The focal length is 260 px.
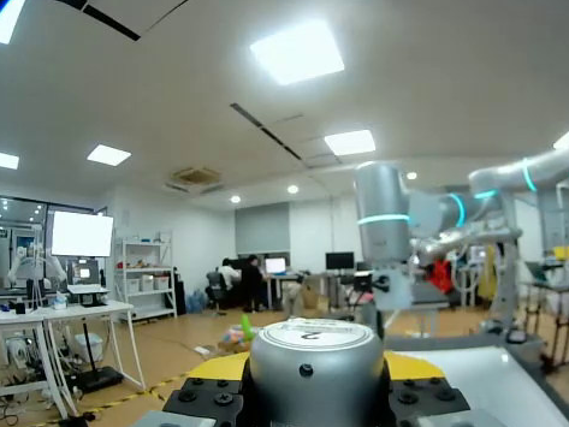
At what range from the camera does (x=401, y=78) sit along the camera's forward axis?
1.971 metres

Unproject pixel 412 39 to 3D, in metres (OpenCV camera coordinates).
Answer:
(0.908, -1.417, 1.466)

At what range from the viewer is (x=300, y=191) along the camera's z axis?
5146mm

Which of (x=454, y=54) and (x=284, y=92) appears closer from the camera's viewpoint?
(x=454, y=54)

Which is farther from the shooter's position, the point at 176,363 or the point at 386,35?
the point at 176,363

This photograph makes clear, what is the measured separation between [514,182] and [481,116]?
2.641 metres

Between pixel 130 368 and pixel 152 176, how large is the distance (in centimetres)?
319.2

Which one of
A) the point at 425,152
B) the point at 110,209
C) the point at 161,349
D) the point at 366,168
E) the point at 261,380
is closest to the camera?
the point at 261,380

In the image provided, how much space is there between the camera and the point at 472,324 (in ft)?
8.014

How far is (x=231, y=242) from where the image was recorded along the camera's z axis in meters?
6.111

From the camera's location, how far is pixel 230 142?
3.286 metres

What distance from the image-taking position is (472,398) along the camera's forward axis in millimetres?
275

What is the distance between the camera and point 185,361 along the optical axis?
2257mm

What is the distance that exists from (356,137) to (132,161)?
3.319 m

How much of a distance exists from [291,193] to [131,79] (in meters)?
3.843

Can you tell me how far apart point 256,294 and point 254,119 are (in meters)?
3.573

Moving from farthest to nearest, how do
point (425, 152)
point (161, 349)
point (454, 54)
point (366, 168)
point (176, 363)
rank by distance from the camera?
point (425, 152) > point (161, 349) > point (176, 363) > point (454, 54) > point (366, 168)

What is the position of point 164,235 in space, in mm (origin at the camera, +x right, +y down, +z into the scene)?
(-2515, 378, 4883)

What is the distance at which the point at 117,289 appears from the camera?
12.000 feet

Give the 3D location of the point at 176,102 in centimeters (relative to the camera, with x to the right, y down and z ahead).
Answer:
(-114.4, -116.2, 230.5)

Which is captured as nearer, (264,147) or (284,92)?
(284,92)

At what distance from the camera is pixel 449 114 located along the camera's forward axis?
2378mm

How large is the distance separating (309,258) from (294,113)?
10.507ft
